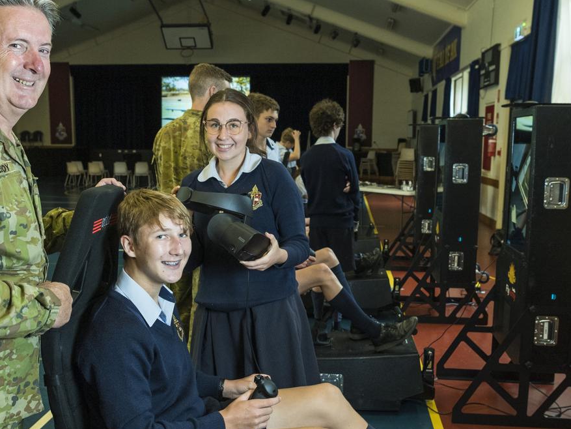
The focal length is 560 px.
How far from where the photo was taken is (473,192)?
4.14 meters

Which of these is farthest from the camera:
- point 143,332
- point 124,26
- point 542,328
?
point 124,26

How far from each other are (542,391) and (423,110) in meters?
14.1

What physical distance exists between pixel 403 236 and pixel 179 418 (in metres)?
5.37

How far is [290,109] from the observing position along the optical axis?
19.4 m

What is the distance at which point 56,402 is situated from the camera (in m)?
1.22

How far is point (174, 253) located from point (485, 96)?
361 inches

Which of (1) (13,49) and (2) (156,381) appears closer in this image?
(1) (13,49)

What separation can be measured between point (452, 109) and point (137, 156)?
911 centimetres

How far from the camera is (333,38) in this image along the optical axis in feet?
60.0

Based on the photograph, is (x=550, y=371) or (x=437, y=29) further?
(x=437, y=29)

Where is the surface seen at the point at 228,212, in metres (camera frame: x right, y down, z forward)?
(-0.18, -0.01, 1.78)

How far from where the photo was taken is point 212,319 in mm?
2014

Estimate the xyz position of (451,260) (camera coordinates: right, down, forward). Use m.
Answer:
(1.21, 0.34, 4.23)

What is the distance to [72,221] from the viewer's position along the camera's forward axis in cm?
122

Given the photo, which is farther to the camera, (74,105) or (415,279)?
(74,105)

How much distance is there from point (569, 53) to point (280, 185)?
547cm

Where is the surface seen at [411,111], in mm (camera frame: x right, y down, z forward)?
(4079, -3350, 18623)

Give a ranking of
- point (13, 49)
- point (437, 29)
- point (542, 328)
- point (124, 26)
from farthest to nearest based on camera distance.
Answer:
point (124, 26) > point (437, 29) > point (542, 328) > point (13, 49)

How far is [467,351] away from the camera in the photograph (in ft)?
12.5

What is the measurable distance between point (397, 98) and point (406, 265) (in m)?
13.7

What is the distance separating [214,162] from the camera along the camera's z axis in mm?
2040

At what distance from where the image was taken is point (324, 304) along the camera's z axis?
3788mm
